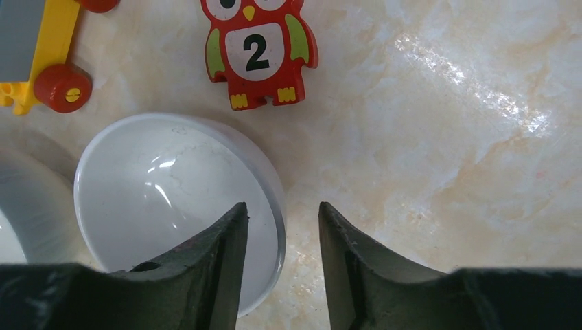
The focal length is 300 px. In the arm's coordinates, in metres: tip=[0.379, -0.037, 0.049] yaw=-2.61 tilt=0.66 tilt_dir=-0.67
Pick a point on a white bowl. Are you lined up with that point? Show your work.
White bowl: pixel (171, 199)
Spot straight below the gripper: (283, 207)
Error right in the picture ≈ -0.077 m
Error up in the picture ≈ -0.010 m (measured parallel to the ground, though from here the point appears above the landing spot)
Picture right, in the arm's axes = (cos(yaw), sin(yaw)) = (cos(-2.61), sin(-2.61)) = (-0.862, -0.507)
Picture up, in the arm's axes = (-sin(yaw), cos(yaw)) = (0.507, -0.862)
Move = error right × picture right + error up × picture up = -0.077 × (-0.862, -0.507) + (-0.010) × (0.507, -0.862) = (0.061, 0.048) m
New position = tip + move = (0.379, -0.037) + (0.061, 0.048) = (0.440, 0.011) m
Distance to move = √(0.061² + 0.048²) = 0.078 m
Lined up (within 0.02 m)? 0.078 ≥ 0.02, so no
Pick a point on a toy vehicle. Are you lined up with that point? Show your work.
Toy vehicle: pixel (42, 56)
Spot straight below the gripper: (283, 207)
Error right in the picture ≈ -0.139 m
Error up in the picture ≈ 0.074 m
Picture right, in the arm's axes = (cos(yaw), sin(yaw)) = (cos(-2.61), sin(-2.61)) = (-0.862, -0.507)
Picture up, in the arm's axes = (-sin(yaw), cos(yaw)) = (0.507, -0.862)
Move = error right × picture right + error up × picture up = -0.139 × (-0.862, -0.507) + 0.074 × (0.507, -0.862) = (0.157, 0.007) m
New position = tip + move = (0.379, -0.037) + (0.157, 0.007) = (0.536, -0.030) m
Distance to move = √(0.157² + 0.007²) = 0.157 m
Lined up (within 0.02 m)? 0.157 ≥ 0.02, so no
